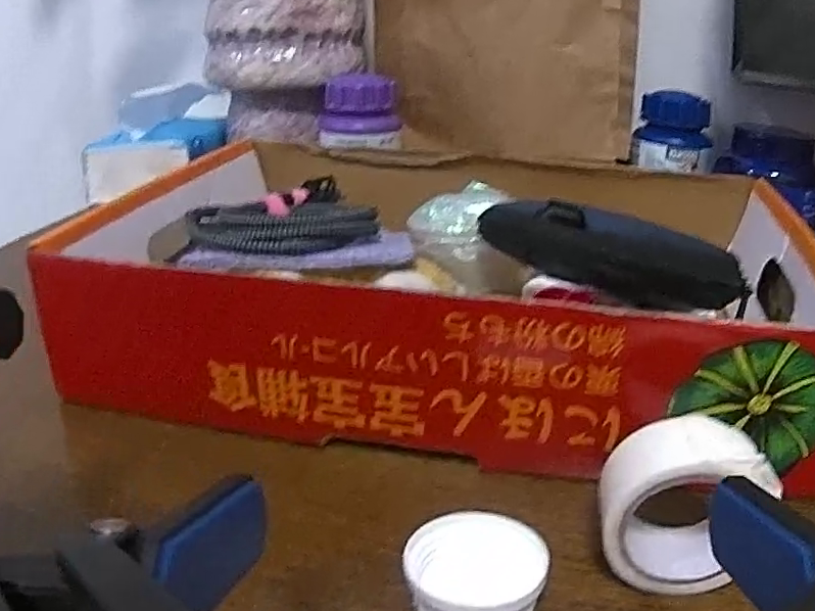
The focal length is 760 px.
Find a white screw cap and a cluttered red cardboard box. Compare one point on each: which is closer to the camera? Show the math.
White screw cap: at (477, 572), depth ≈ 20.3 cm
Cluttered red cardboard box: at (449, 376), depth ≈ 25.8 cm
Comparison: 20.3 < 25.8
Answer: white screw cap
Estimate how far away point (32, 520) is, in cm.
22.4
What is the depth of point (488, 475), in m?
0.27
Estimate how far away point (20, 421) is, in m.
0.28
